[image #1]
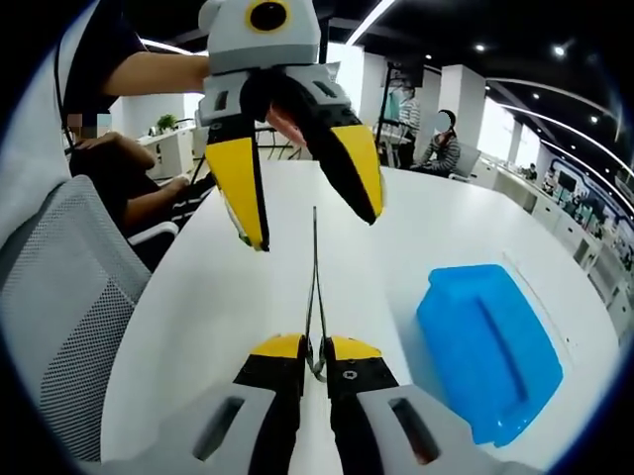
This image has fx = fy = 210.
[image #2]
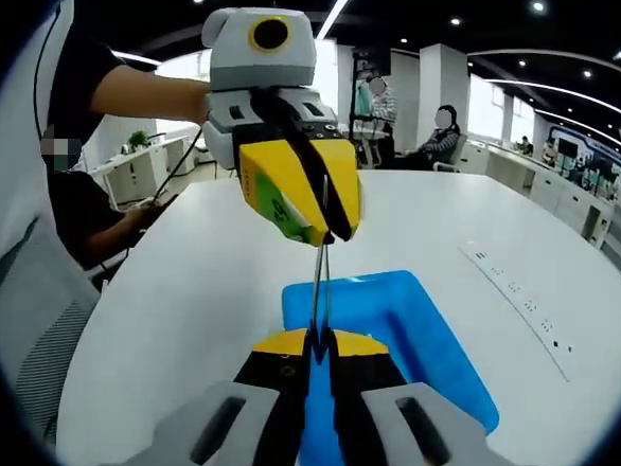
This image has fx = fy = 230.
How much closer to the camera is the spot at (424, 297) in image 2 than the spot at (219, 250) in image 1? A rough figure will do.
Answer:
7 centimetres.
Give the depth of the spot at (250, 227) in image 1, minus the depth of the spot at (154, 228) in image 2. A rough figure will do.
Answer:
-31 centimetres.
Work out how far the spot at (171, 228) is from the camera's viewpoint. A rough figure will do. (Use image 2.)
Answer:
38 centimetres.
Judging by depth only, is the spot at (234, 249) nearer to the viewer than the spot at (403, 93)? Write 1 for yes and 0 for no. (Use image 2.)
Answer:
1
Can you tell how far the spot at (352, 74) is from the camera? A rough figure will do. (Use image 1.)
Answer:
316 centimetres.
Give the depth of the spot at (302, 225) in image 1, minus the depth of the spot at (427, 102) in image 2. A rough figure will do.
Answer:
-292 centimetres.
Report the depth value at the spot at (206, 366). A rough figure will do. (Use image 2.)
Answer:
16 centimetres.
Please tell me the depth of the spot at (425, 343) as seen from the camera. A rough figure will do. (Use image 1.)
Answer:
16 centimetres.
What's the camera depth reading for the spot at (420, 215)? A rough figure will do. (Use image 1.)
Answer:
37 centimetres.
